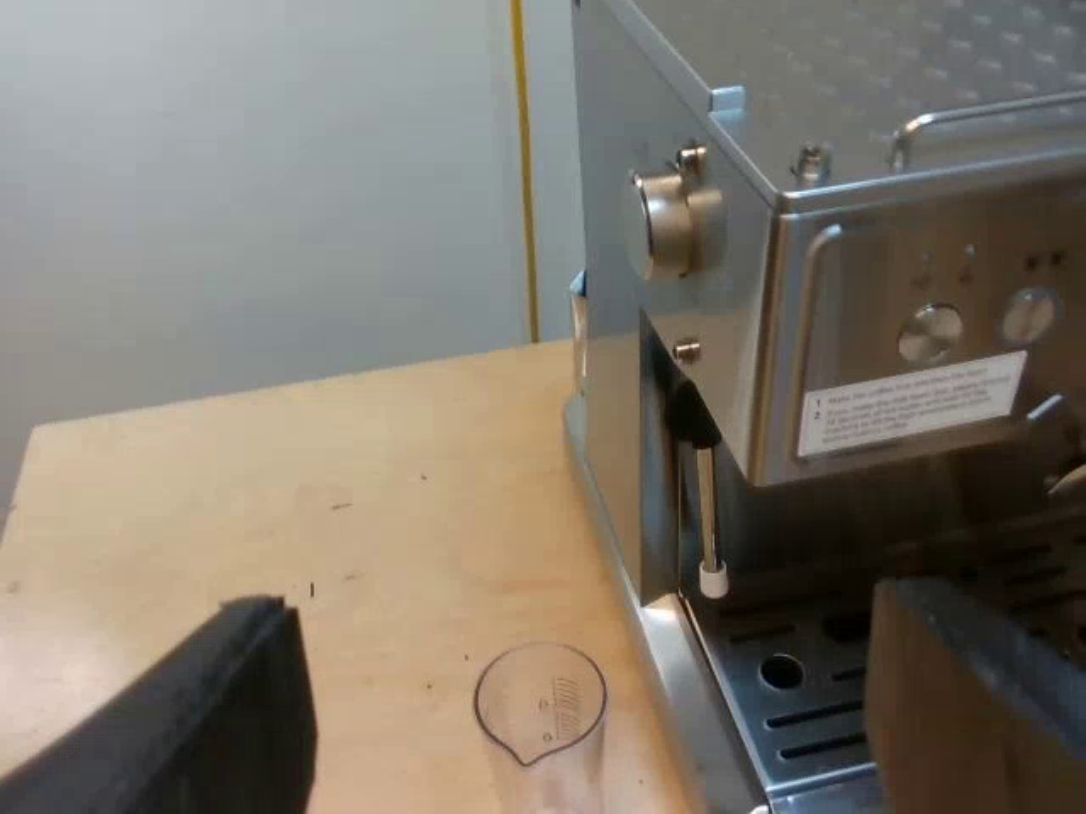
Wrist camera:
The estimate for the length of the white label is 6.7 cm.
